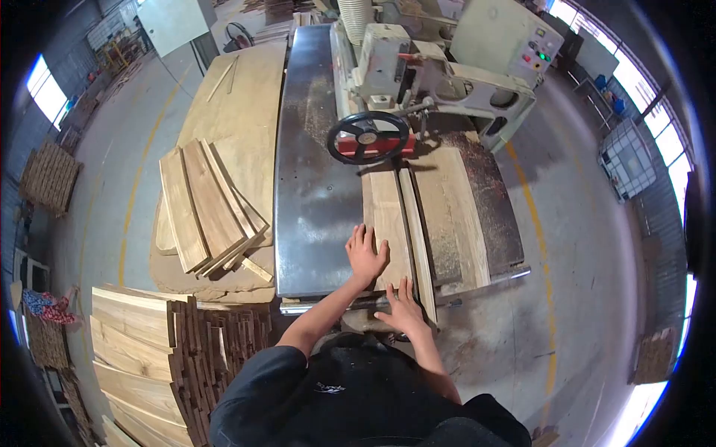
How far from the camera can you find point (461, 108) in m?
0.719

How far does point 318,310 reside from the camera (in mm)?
460

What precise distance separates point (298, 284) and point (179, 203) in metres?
0.504

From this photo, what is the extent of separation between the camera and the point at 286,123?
33.25 inches

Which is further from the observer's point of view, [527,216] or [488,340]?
[527,216]

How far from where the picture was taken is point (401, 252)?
67.2cm

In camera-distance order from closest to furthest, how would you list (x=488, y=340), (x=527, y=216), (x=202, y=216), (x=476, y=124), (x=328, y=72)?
1. (x=202, y=216)
2. (x=476, y=124)
3. (x=328, y=72)
4. (x=488, y=340)
5. (x=527, y=216)

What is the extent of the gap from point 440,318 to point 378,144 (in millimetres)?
1280

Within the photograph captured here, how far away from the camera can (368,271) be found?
0.616 metres

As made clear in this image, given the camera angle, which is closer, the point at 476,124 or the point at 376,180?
the point at 376,180

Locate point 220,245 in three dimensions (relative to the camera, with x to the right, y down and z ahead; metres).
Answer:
(-0.401, 0.065, 0.605)

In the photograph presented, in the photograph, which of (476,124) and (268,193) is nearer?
(268,193)

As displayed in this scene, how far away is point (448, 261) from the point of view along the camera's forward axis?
687mm

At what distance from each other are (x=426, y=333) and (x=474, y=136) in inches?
32.87

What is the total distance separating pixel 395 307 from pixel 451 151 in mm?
614

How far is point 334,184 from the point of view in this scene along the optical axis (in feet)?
2.467

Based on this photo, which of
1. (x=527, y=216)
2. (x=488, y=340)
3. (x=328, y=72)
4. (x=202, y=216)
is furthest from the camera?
(x=527, y=216)

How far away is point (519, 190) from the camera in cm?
184.5

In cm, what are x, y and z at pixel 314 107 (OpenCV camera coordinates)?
(-16.4, -49.1, 86.8)

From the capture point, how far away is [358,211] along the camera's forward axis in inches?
28.74

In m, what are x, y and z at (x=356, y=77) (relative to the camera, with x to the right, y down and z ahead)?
(0.008, -0.448, 0.597)

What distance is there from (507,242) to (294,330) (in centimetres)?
77.6

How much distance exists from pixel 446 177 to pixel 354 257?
0.439m
